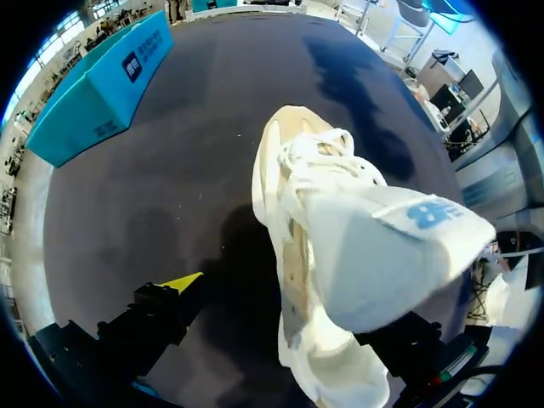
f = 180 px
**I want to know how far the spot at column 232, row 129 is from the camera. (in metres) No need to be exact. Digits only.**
0.21

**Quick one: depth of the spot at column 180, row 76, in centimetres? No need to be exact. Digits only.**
25

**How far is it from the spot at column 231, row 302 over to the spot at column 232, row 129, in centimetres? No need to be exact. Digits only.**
21

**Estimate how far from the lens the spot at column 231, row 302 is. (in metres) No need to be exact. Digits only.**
0.16

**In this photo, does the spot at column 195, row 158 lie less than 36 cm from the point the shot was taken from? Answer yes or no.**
Yes.

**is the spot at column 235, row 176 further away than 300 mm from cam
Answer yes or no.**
No.

